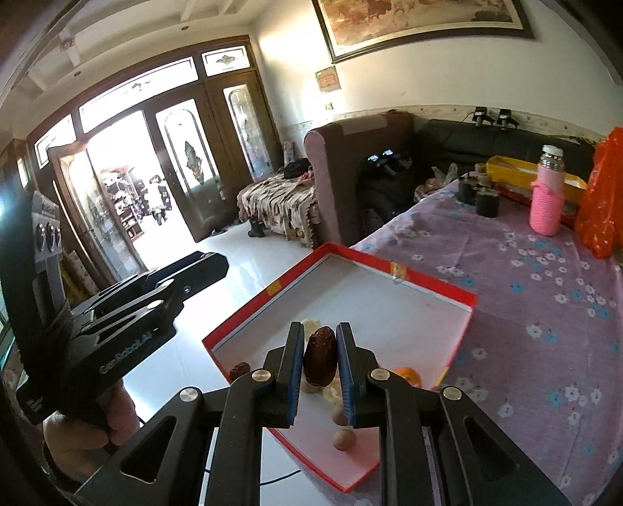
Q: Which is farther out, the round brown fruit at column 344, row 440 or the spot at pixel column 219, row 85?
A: the spot at pixel column 219, row 85
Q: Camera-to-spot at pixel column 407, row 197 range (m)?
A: roughly 1.33 m
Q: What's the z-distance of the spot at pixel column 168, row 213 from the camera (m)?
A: roughly 3.69 m
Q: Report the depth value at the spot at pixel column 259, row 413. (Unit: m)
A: roughly 0.07 m
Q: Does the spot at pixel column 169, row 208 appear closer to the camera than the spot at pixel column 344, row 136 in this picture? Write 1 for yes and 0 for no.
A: 0
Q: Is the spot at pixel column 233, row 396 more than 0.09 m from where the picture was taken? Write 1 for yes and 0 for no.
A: 0
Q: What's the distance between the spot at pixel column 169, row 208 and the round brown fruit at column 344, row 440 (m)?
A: roughly 4.63 m
